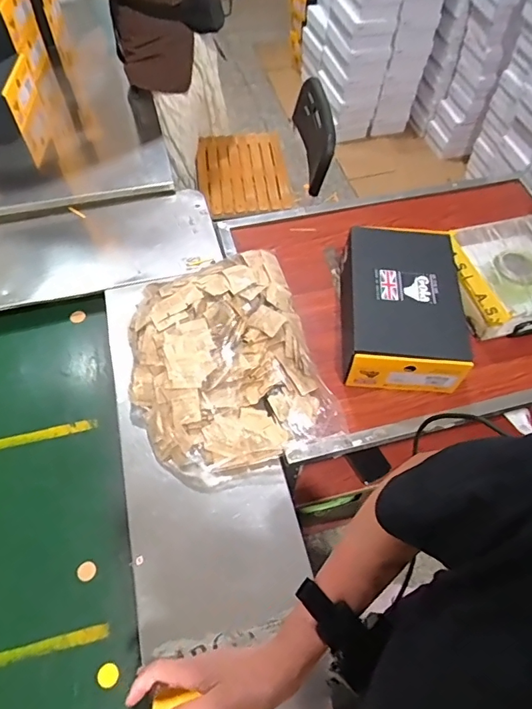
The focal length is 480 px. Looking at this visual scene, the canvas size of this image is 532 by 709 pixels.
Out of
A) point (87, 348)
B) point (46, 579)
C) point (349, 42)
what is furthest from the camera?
point (349, 42)

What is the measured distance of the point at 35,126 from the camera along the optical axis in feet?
4.592

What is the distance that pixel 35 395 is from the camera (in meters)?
0.987

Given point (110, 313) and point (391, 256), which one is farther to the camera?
point (110, 313)

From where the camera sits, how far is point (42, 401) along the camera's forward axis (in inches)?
38.64

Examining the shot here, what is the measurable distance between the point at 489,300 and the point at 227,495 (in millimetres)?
615

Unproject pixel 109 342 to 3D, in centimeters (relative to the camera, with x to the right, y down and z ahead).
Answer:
(-33.4, -2.6, 102.1)

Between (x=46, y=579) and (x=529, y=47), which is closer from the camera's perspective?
(x=46, y=579)

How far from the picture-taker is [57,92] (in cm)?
158.6

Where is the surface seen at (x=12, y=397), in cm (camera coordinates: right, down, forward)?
(-52.0, 8.8, 98.4)

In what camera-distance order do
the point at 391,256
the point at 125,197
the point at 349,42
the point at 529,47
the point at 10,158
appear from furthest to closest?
the point at 349,42 > the point at 529,47 > the point at 10,158 > the point at 125,197 > the point at 391,256

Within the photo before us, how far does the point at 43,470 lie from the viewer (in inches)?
34.66

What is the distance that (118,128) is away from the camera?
209.5 cm

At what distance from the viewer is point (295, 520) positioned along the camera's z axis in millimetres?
790

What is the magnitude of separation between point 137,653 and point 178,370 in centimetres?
43.4

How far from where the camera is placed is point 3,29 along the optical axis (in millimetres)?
1280

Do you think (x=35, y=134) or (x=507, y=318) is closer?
(x=507, y=318)

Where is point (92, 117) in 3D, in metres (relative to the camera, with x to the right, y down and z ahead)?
(-0.771, -1.052, 2.130)

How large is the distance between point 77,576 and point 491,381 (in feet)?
2.728

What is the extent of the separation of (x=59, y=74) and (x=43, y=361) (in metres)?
1.124

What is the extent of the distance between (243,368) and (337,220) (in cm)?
52.0

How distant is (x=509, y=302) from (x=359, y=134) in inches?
70.56

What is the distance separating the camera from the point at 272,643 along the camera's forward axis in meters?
0.425
